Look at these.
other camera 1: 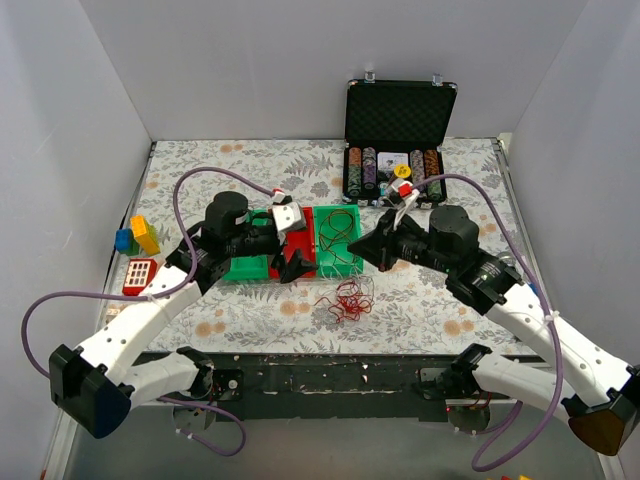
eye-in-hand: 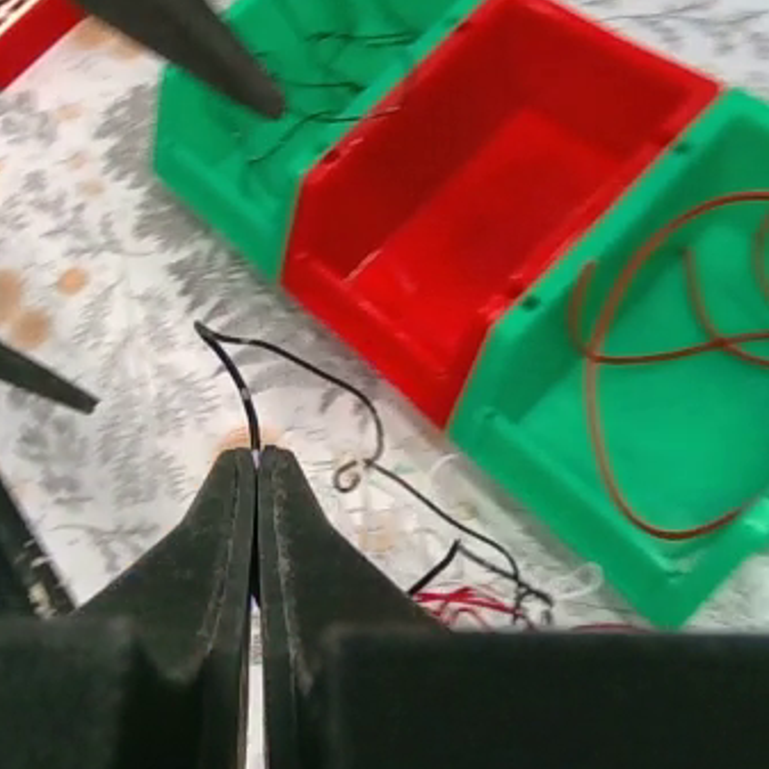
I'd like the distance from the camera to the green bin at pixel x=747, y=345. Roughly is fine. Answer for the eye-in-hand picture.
Approx. 39 cm.
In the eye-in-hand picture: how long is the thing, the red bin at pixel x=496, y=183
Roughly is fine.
Approx. 18 cm.
